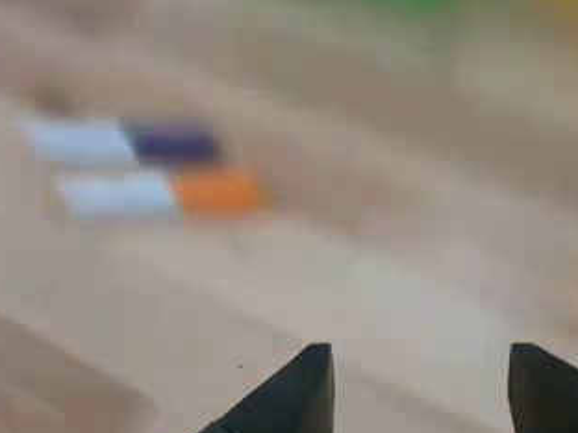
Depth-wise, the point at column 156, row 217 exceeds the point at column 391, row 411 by 54mm.
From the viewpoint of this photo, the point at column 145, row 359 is 245mm away.
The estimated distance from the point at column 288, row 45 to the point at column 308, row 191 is 75mm.
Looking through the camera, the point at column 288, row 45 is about 286mm away.
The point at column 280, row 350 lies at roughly 233mm from the camera.
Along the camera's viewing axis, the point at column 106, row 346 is 251mm out.
